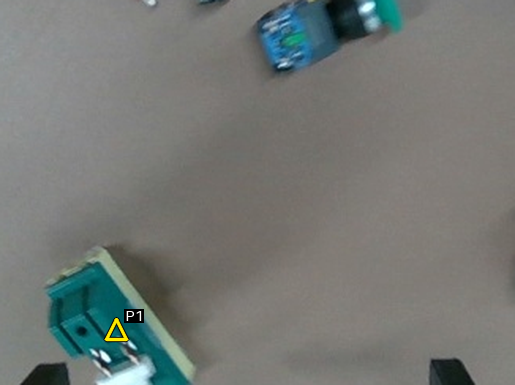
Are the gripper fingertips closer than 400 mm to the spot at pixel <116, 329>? yes
